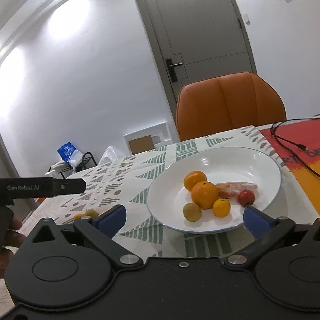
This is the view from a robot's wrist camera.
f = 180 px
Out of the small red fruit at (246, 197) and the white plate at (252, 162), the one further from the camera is the white plate.
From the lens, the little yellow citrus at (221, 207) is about twenty-three centimetres away.
